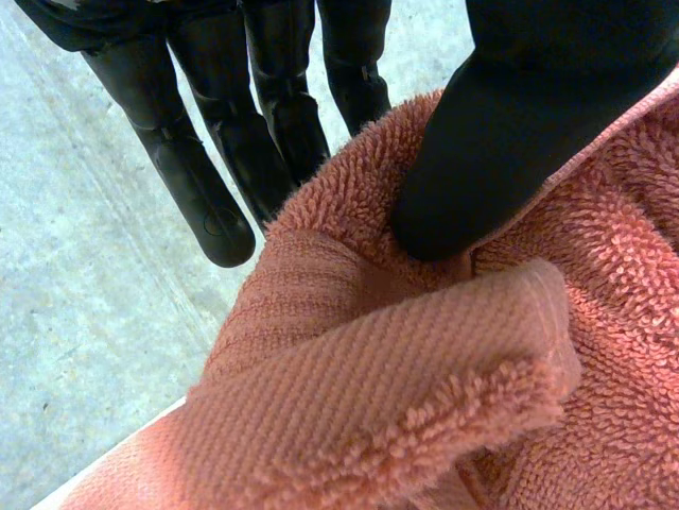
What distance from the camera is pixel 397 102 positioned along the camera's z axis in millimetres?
847

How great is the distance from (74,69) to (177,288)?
1.076 feet

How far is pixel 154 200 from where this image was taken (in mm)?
605

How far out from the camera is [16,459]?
0.514 meters

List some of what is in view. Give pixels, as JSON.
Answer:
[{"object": "towel", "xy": [424, 404]}]

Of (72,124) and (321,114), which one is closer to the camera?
(72,124)

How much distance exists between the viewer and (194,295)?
0.631 meters

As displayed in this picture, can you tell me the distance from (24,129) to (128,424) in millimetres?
415

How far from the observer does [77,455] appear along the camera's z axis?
21.51 inches

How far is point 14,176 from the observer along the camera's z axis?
20.51 inches

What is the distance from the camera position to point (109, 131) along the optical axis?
0.578m

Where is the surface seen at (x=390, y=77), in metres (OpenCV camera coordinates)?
(0.102, -0.368, 0.841)

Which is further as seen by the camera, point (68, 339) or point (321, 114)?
point (321, 114)

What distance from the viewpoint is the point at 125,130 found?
58.8 centimetres

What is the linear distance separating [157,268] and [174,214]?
84 mm

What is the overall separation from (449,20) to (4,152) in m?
0.882

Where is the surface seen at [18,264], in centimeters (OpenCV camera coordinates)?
(-40.6, 0.7, 52.0)
